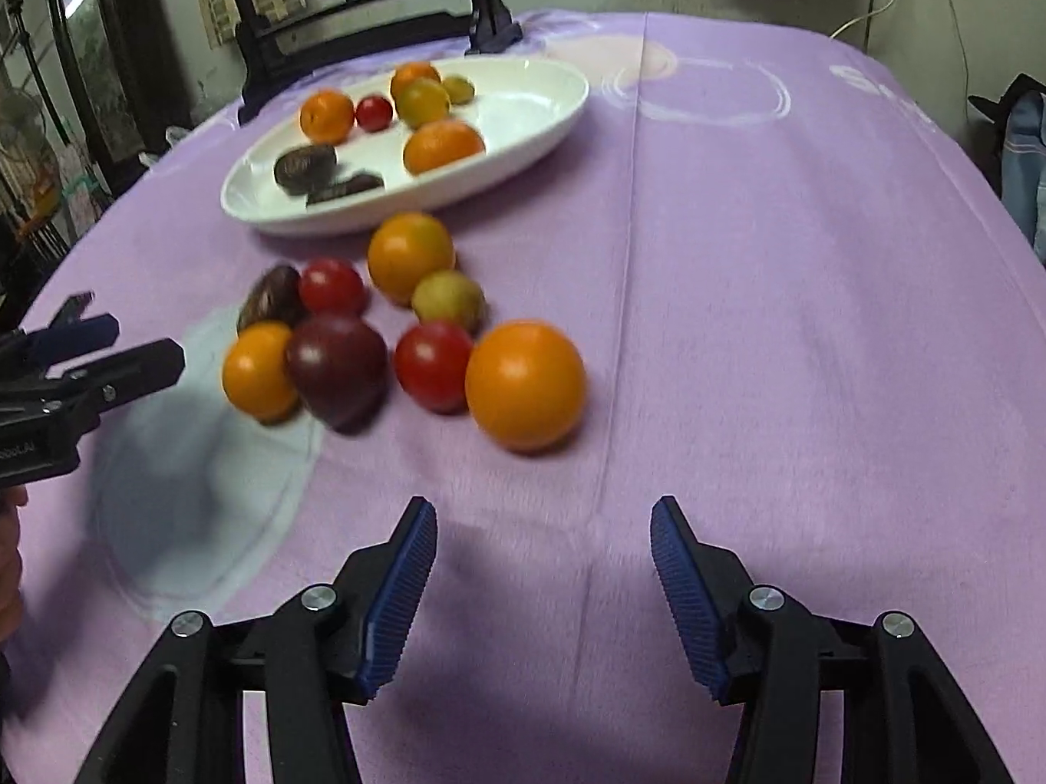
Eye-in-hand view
The red cherry tomato at pixel column 433, row 354 is staying where it is; to get the white plate at pixel column 527, row 104 there, must it go farther from the camera or closer to it? Answer: closer
If the fingers spread to 0.02 meters, is the orange at pixel column 523, row 374 too wide for them? Answer: yes
With the white plate at pixel column 527, row 104 as the fixed target, is the orange at pixel column 523, row 374 moved down or up in the image? Answer: up
Relative to where the orange at pixel column 523, row 374 is, is the black framed stand at pixel column 489, row 24 farther from the lens or closer to it? Answer: farther
